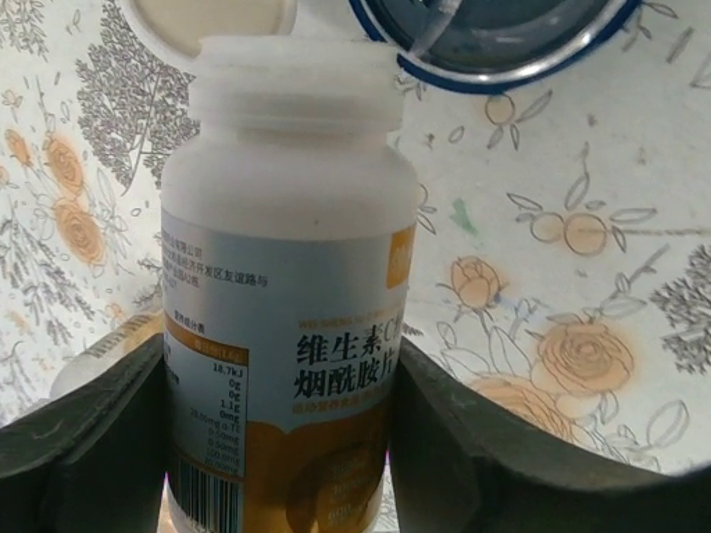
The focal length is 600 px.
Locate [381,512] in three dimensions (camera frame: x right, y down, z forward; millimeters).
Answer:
(12, 120, 292)

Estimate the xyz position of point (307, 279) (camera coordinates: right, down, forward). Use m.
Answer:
(-0.008, 0.002, 0.097)

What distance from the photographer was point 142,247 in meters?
0.287

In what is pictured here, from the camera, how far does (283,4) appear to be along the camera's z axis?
0.402 ft

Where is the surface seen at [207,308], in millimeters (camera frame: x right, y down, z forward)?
(-26, 7, 101)

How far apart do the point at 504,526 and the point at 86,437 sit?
5.5 centimetres

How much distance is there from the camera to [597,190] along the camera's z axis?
0.166 metres

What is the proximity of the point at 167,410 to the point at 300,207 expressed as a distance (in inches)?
2.19

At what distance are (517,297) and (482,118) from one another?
0.058 metres

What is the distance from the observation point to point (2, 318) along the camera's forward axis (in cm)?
43.4

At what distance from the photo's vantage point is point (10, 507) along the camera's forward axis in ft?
0.179

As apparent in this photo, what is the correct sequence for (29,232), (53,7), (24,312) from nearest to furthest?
(53,7)
(29,232)
(24,312)

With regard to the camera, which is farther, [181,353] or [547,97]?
[547,97]

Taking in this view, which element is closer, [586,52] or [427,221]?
[586,52]

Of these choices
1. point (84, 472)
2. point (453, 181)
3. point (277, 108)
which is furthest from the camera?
point (453, 181)

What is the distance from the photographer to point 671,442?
0.632ft

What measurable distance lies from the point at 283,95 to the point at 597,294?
12.3 cm

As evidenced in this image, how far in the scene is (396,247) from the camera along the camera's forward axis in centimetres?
10.6

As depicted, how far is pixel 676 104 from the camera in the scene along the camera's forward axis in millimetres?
147

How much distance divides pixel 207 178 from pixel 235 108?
1.2 centimetres

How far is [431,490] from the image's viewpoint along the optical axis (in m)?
0.099

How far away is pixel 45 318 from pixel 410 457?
13.95 inches

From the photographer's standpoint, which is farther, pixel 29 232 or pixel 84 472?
pixel 29 232
